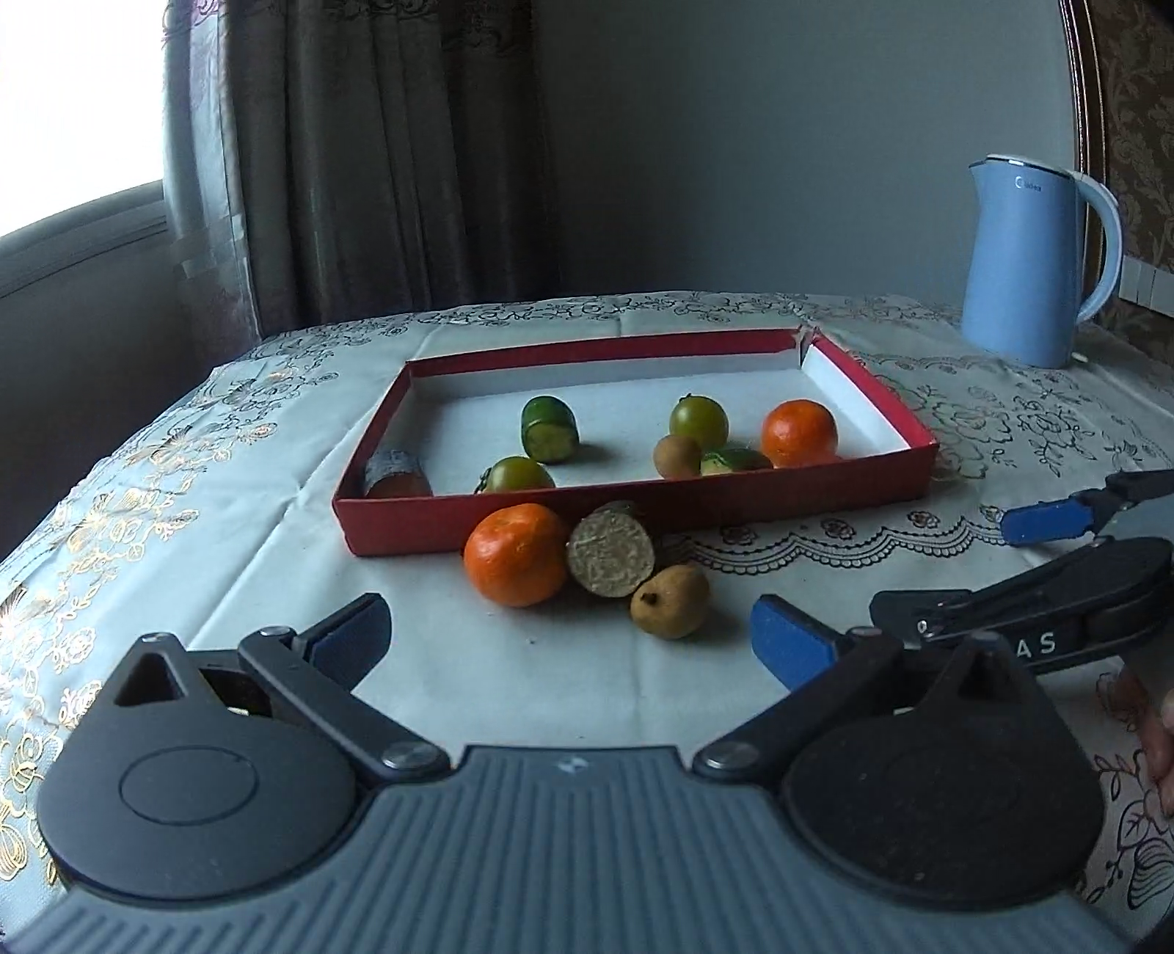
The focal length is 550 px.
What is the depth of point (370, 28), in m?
0.68
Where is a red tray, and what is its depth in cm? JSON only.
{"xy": [734, 503], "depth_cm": 25.0}
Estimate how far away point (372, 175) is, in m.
0.78
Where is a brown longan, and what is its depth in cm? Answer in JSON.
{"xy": [676, 456], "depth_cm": 28.4}
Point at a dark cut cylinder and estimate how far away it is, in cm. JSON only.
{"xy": [610, 550], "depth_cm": 20.7}
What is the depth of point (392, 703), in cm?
18.1
